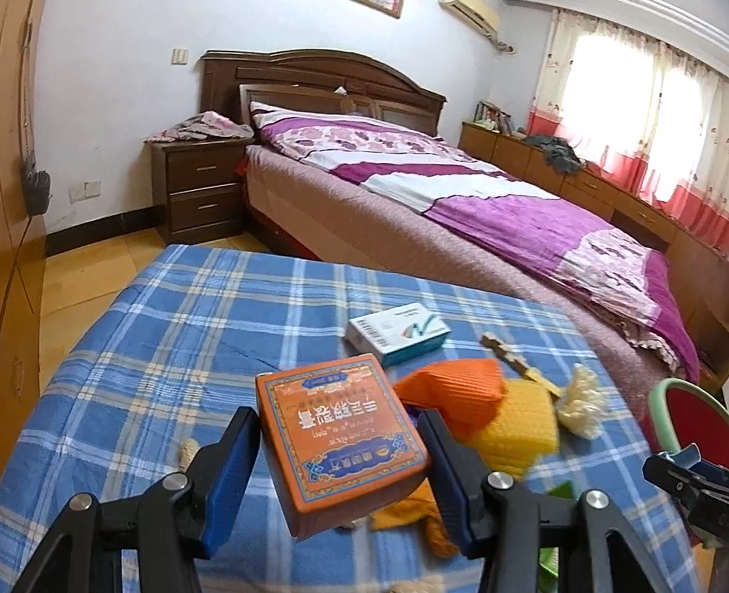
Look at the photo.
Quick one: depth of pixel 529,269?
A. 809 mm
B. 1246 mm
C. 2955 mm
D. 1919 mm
A
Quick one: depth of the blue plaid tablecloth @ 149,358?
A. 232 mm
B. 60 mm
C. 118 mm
A
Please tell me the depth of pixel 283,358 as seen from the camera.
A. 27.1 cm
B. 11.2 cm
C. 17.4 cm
A
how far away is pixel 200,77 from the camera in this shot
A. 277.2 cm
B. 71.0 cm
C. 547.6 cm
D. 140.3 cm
D
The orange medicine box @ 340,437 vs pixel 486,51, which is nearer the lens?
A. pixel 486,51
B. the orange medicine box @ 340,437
B
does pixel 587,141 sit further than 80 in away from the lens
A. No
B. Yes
B
